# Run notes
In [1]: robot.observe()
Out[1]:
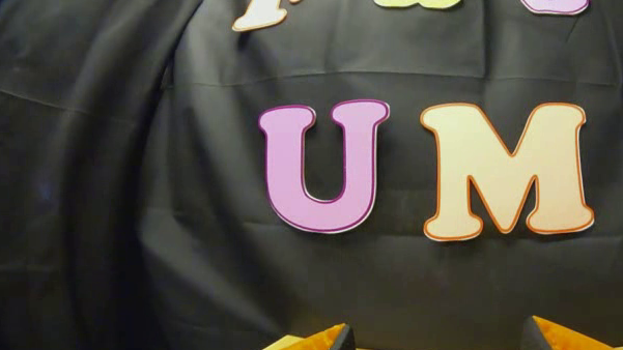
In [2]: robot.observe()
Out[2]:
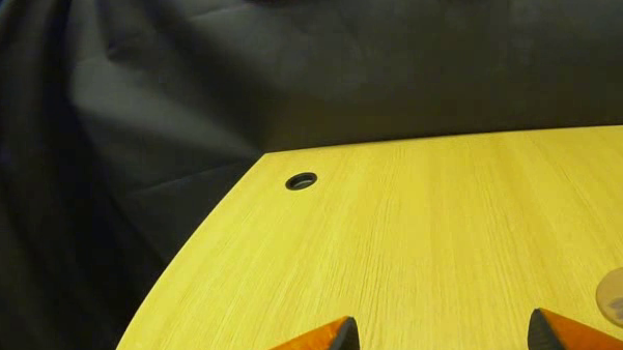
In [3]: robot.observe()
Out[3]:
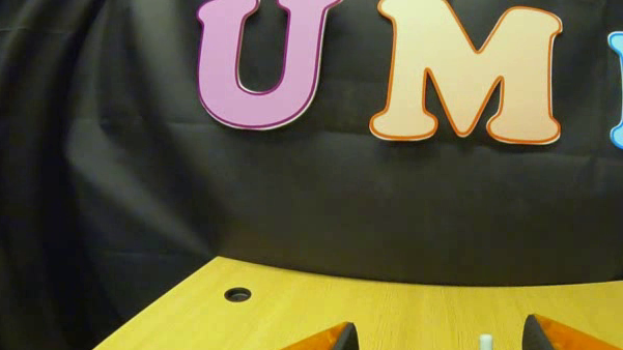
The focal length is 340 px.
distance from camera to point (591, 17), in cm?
Approx. 39.2 cm
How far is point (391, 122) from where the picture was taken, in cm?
Approx. 53.0 cm
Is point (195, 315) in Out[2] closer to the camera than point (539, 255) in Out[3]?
Yes
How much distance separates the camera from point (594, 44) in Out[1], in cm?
Approx. 47.8 cm
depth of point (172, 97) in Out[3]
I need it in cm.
Approx. 63.4 cm
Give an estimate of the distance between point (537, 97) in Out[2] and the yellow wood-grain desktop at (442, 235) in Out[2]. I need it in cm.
Approx. 35.7 cm
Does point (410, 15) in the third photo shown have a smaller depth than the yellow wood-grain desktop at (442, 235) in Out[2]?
No
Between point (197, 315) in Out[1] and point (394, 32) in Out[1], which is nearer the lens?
Point (394, 32) in Out[1]
